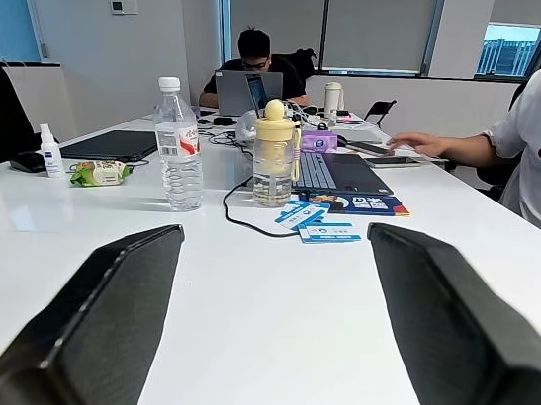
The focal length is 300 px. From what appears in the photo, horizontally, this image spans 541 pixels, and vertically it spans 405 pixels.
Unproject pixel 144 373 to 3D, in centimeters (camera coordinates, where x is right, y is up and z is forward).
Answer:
(-3.1, -4.3, 7.4)

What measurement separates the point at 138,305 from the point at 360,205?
557 millimetres

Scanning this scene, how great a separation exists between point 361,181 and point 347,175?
47 millimetres

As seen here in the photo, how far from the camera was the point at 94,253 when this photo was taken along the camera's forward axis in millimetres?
70

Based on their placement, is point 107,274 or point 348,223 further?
point 348,223

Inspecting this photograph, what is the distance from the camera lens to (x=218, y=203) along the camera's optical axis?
60.1cm

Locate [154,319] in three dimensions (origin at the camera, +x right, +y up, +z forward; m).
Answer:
(-0.031, -0.031, 0.080)

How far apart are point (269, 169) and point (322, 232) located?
0.482ft

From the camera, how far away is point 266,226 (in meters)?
0.517

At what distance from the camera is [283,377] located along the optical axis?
264mm

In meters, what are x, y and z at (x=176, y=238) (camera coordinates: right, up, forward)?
(-0.030, -0.012, 0.098)

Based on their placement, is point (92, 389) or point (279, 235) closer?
point (92, 389)

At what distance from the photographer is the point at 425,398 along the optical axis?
0.064 metres

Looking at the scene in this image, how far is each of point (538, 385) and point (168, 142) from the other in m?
0.521

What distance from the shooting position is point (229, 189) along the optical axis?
26.24 inches

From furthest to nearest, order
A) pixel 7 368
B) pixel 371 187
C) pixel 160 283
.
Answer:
pixel 371 187, pixel 160 283, pixel 7 368

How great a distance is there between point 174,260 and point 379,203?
1.859 ft

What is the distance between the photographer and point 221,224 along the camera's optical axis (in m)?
0.530

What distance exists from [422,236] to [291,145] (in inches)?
18.66

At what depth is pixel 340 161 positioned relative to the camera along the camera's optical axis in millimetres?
876

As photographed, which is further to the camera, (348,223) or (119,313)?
(348,223)

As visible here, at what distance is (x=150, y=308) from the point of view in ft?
0.257

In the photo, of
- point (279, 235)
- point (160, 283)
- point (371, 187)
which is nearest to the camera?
point (160, 283)
